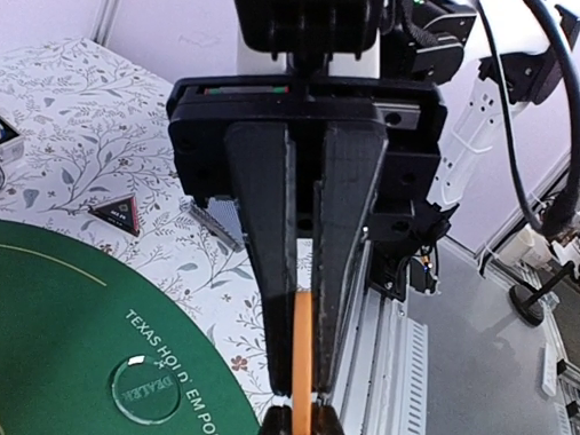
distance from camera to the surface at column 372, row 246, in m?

Roughly 0.616 m

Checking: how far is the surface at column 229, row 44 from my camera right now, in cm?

Roughly 74.2 cm

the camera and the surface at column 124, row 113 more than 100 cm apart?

No

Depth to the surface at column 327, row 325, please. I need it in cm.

Roughly 9.9 cm

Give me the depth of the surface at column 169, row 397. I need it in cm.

Roughly 29.5 cm

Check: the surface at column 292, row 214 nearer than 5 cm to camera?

No

